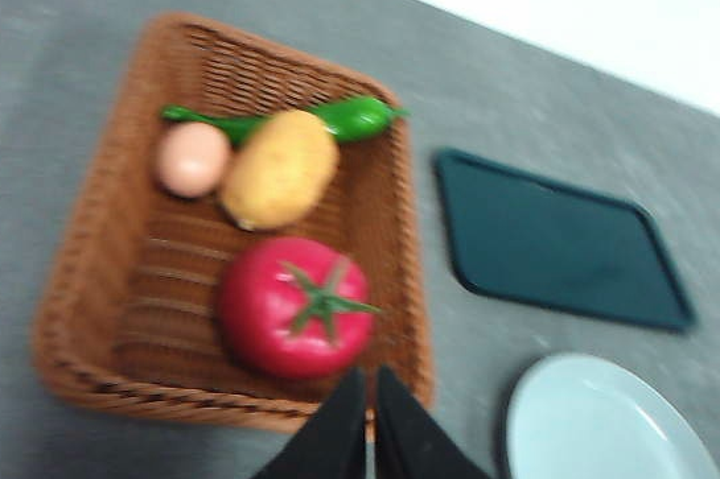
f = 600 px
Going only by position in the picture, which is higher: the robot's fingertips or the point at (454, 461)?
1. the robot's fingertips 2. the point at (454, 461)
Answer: 1.
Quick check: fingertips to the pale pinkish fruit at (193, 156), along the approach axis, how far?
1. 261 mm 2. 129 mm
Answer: 1.
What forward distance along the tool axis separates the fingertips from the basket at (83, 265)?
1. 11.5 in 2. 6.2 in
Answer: 2.
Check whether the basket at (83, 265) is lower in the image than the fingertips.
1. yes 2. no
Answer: 2.
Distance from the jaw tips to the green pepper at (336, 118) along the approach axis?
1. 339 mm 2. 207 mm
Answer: 1.
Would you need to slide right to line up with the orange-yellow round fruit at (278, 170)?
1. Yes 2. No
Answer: 2.
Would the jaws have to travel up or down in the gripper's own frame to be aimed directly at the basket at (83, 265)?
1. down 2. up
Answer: 1.
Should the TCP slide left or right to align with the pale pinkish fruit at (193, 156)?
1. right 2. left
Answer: 2.
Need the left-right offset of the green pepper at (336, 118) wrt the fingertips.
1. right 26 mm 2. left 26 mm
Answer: 2.
